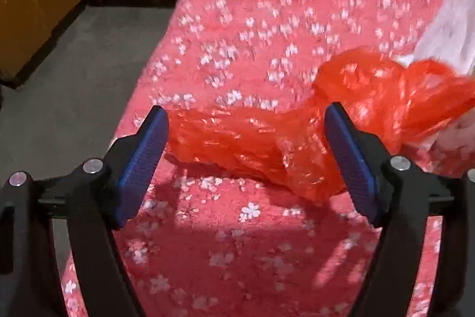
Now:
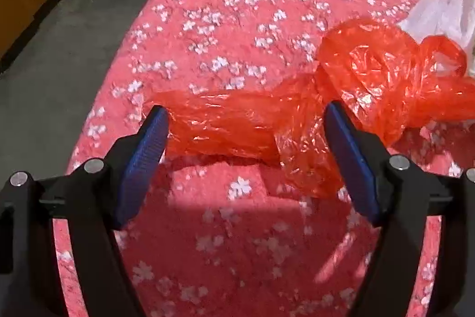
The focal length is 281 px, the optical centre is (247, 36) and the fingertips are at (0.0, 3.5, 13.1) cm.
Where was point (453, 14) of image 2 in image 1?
[454, 47]
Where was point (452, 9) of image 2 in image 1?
[453, 42]
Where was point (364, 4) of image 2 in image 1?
[372, 37]
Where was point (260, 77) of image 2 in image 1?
[271, 111]
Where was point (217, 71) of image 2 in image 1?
[232, 104]
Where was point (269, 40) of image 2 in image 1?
[280, 75]
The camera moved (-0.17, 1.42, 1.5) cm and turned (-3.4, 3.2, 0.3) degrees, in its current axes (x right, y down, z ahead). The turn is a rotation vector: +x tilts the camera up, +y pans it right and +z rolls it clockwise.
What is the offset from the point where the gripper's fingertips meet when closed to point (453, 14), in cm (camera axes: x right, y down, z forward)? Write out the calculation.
Same point in image 1: (454, 47)
Lens distortion: large, but it has little effect on this depth
With the camera's turn undone = (454, 47) rotated by (3.4, -3.2, -0.3) degrees = (431, 29)
Disparity in x = 431 - 453 = -22 px
Pixels from centre = 431 - 247 = 184 px
Depth = (focal length * move right - pixels from centre * move ahead) / disparity = (281 * (-0.17) - 184 * 1.5) / (-22) = (-47.77 - 276) / (-22) = -323.77 / (-22) = 14.7 cm
Right of the camera: about 13.4 cm
Down from the camera: about -1.4 cm
Offset = (right, down, depth) - fingertips = (13.4, -1.4, 14.7) - (0.0, 3.5, 13.1) = (13.4, -4.9, 1.6) cm
Between the fingers? no
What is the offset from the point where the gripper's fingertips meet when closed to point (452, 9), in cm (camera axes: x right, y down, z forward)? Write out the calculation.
Same point in image 1: (453, 42)
Lens distortion: large, but it has little effect on this depth
With the camera's turn undone = (453, 42) rotated by (3.4, -3.2, -0.3) degrees = (430, 24)
Disparity in x = 430 - 452 = -22 px
Pixels from centre = 430 - 247 = 183 px
Depth = (focal length * move right - pixels from centre * move ahead) / disparity = (281 * (-0.17) - 183 * 1.5) / (-22) = (-47.77 - 274.5) / (-22) = -322.27 / (-22) = 14.6 cm
Right of the camera: about 13.2 cm
Down from the camera: about -1.8 cm
Offset = (right, down, depth) - fingertips = (13.2, -1.8, 14.6) - (0.0, 3.5, 13.1) = (13.2, -5.3, 1.5) cm
Between the fingers? no
